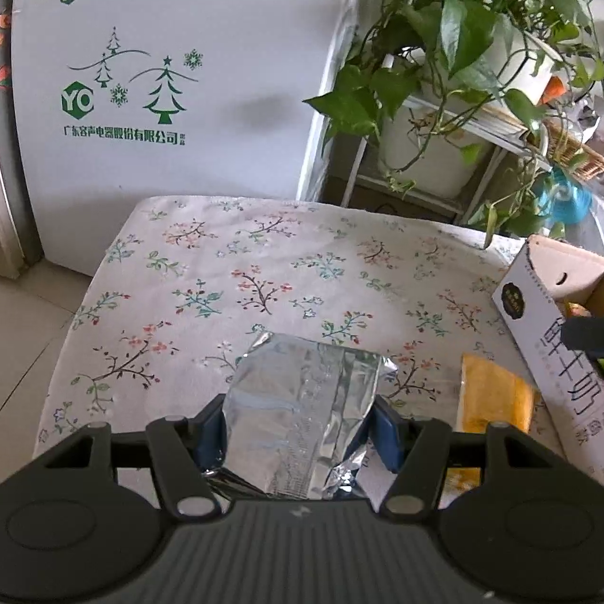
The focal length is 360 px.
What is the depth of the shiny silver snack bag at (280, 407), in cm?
13.7
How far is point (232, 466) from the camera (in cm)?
11.7
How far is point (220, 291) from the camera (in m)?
0.28
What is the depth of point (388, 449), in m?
0.11
